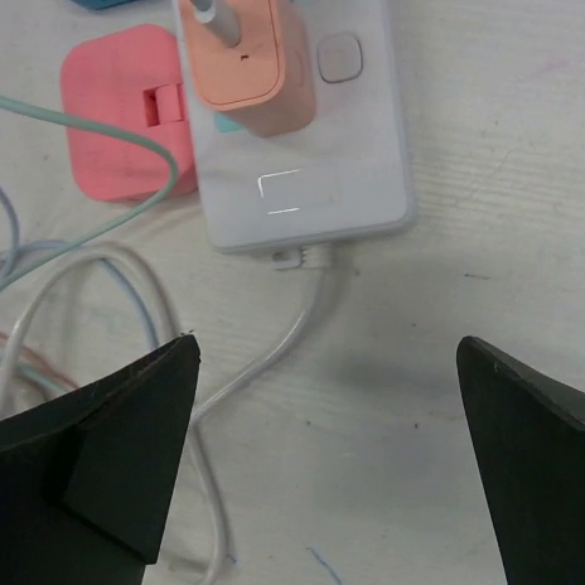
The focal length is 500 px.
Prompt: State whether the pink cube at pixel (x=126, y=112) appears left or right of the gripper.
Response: left

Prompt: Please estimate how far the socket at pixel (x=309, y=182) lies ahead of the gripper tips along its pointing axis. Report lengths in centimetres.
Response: 6.1 cm

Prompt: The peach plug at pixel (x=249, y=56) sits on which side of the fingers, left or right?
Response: left

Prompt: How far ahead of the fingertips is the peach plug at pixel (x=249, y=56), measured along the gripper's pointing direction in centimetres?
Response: 5.2 cm

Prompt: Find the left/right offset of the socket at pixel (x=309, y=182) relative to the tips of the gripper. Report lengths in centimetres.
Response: 0.7 cm to the left

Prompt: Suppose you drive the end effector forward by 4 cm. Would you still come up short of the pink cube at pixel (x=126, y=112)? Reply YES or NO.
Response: YES

